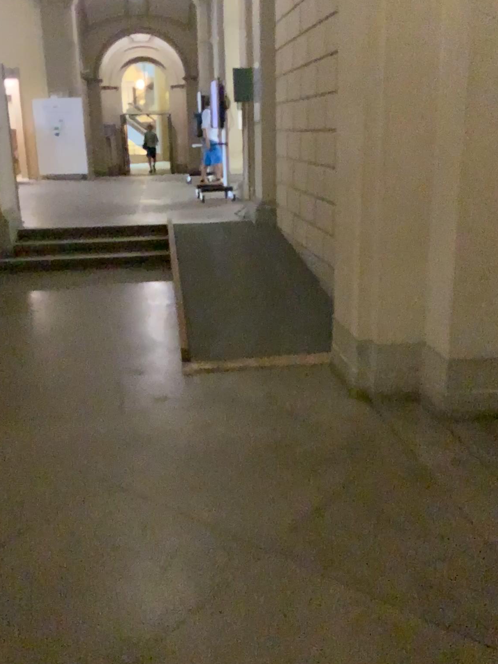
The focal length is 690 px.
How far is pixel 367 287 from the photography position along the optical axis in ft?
12.3

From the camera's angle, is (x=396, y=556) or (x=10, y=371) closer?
(x=396, y=556)

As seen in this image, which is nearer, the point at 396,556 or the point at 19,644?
the point at 19,644

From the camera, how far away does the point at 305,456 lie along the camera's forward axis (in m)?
3.21

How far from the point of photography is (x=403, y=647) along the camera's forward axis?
2039mm

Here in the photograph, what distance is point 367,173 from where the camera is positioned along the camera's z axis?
3.62 m

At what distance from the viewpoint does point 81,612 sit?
86.5 inches

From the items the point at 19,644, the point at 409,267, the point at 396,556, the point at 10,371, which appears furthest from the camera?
the point at 10,371

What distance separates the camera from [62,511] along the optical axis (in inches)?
109

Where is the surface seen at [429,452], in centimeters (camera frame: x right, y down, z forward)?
(83, 56, 321)

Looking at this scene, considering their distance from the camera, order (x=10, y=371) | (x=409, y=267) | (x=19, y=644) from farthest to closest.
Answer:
(x=10, y=371), (x=409, y=267), (x=19, y=644)

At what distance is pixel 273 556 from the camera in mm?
2475

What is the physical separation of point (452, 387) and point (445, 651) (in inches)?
71.2

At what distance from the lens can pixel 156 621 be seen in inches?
84.7

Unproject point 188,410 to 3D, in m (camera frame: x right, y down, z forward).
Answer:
(-0.33, 0.43, 3.76)

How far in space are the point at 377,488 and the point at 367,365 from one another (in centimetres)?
109

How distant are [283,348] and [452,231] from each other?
164cm

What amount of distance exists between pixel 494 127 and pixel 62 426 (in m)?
2.59

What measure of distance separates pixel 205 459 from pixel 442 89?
6.87 feet

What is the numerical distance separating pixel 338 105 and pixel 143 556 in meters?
2.70

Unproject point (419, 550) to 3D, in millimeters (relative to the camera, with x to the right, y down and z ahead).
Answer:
(610, 780, 2493)

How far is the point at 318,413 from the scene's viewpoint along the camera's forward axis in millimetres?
3683
